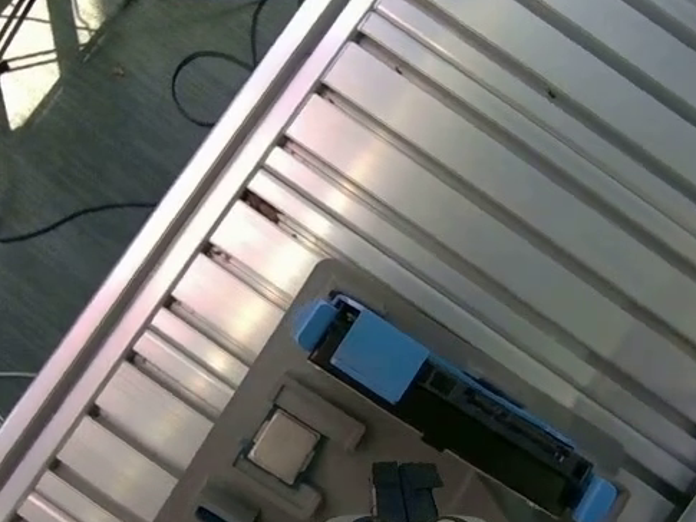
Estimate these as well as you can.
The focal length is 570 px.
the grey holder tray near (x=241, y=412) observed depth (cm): 33
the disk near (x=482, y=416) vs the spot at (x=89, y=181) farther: spot at (x=89, y=181)
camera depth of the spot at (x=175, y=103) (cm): 121
